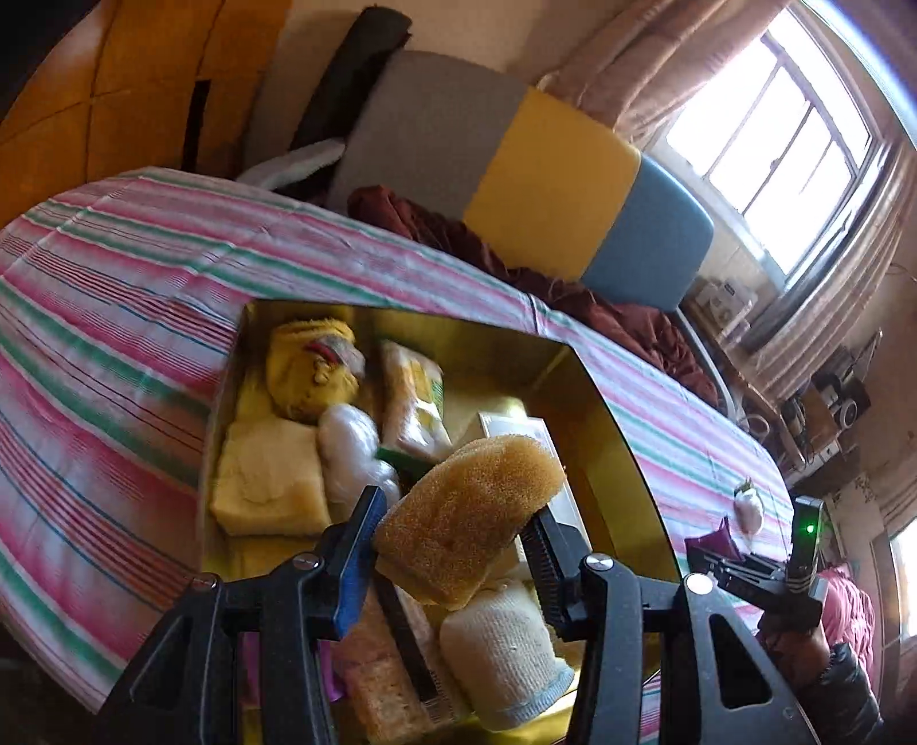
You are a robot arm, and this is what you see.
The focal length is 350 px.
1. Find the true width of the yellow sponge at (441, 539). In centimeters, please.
3.1
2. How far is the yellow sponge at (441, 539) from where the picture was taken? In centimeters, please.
8.9
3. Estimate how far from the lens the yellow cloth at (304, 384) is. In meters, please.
0.186
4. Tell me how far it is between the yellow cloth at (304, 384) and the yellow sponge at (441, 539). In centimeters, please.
13.4
